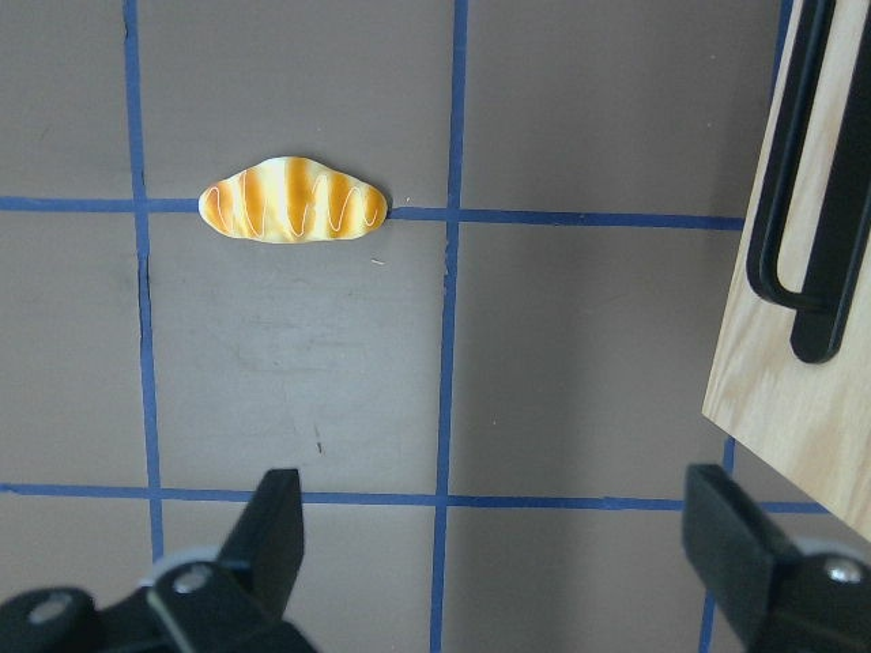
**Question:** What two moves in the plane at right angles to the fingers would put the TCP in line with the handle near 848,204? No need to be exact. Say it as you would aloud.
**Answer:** right: one hundred sixty millimetres; up: sixty-five millimetres

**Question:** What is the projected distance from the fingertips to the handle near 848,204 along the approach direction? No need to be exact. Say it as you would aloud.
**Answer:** one hundred thirty-six millimetres

